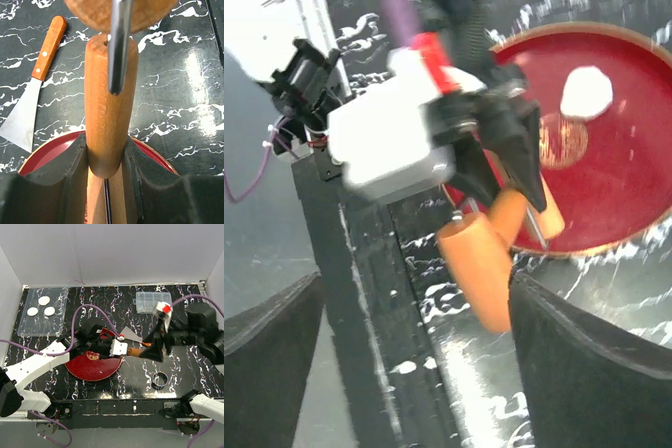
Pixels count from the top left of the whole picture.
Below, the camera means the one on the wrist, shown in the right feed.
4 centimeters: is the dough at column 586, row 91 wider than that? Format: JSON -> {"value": true}
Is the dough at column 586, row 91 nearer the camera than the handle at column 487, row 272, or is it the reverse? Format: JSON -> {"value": "handle"}
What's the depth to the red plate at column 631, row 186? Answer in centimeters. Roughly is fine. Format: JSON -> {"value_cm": 45}
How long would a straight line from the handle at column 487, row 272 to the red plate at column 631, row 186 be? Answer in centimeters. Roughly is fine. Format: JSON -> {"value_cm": 33}
